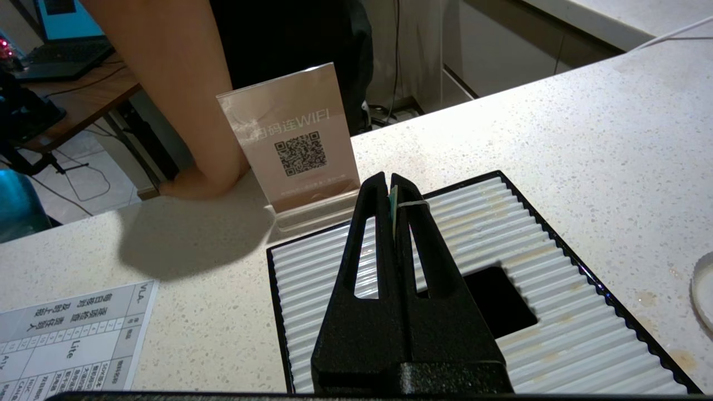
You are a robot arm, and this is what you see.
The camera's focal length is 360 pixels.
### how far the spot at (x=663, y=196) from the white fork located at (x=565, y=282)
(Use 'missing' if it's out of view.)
missing

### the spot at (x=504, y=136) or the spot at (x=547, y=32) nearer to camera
It looks like the spot at (x=504, y=136) is nearer.

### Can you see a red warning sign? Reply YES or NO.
NO

